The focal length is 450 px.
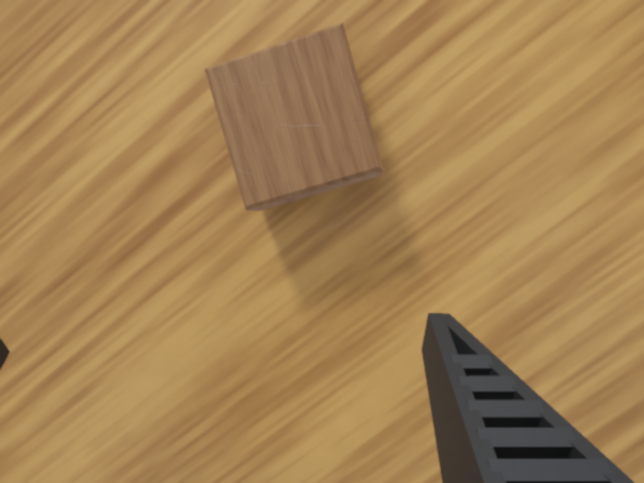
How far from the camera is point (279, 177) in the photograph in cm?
13.0

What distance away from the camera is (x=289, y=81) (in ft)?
0.42

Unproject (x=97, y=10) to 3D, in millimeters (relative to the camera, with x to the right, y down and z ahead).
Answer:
(-77, -79, 154)

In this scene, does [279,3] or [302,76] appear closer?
[302,76]

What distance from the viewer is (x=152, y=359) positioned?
16.0cm

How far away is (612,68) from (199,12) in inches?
5.25

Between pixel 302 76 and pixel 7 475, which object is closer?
pixel 302 76

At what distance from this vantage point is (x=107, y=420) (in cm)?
16.3

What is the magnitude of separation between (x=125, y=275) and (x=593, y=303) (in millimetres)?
157

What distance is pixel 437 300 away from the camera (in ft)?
0.49

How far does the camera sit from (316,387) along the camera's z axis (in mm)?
155

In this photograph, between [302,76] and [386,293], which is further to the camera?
[386,293]

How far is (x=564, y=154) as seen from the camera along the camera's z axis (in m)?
0.14

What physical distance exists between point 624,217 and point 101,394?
18.7 centimetres

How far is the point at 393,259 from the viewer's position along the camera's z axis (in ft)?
0.49

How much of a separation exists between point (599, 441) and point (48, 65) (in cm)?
22.5

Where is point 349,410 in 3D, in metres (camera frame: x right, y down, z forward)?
(0.009, 0.058, 0.154)
